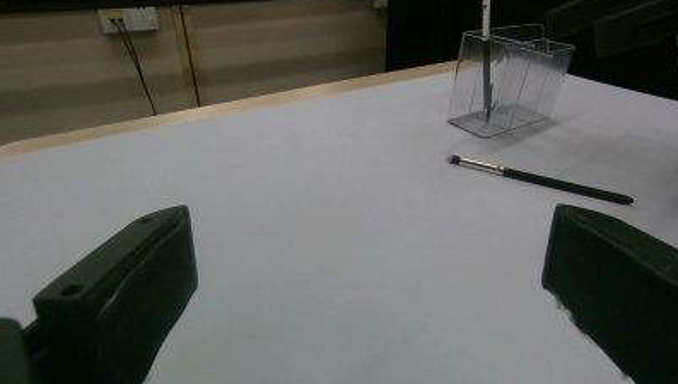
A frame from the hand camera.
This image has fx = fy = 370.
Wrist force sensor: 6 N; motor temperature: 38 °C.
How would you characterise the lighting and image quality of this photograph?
Dim indoor lighting, slightly soft and grainy.

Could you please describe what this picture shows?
The picture shows a white-topped table, seen between two dark gripper fingers, with a black-handled brush lying near a clear holder that contains a slender stick-like item.

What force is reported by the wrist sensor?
The wrist sensor reports a force of 6 N.

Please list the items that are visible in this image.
A brush, a transparent holder with a slender item in it, a white tabletop, two gripper fingers, and a wall socket with cables are visible.

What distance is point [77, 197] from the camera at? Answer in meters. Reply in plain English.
Maybe 0.296 meters.

